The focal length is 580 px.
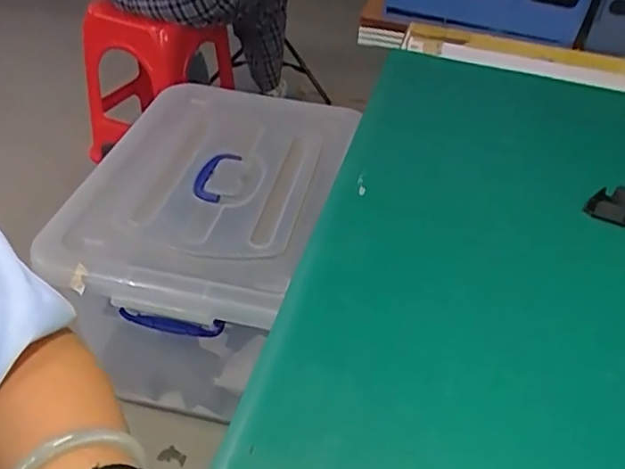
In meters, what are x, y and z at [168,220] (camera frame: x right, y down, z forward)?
(-0.248, -0.024, 1.001)

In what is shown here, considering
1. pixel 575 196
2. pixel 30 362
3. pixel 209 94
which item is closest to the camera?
pixel 30 362

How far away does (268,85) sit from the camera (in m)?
1.914

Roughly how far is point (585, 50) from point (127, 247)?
735mm

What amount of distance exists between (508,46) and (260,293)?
18.71 inches

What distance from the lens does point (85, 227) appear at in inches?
39.34

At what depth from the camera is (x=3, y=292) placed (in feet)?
0.961

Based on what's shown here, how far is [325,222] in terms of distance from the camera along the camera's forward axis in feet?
3.669

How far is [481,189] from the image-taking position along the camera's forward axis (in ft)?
2.733

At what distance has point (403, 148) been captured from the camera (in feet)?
2.708

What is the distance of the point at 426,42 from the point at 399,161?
7.29 inches

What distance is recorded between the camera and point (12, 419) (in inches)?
10.63

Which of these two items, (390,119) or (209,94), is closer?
(390,119)

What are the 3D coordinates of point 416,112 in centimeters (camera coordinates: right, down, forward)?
(13.6, -15.9, 76.2)

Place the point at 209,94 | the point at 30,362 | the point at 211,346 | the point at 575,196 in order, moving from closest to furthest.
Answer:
the point at 30,362 → the point at 575,196 → the point at 211,346 → the point at 209,94

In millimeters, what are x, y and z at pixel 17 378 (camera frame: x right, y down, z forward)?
(-143, 70, 282)

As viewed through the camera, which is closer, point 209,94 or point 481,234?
point 481,234

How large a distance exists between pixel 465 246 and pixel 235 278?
35.5 centimetres

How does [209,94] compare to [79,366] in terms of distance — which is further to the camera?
[209,94]

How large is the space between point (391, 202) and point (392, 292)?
0.709 feet

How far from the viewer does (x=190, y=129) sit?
1212 millimetres

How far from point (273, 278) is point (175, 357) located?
0.367 m

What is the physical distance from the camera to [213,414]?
113.0cm
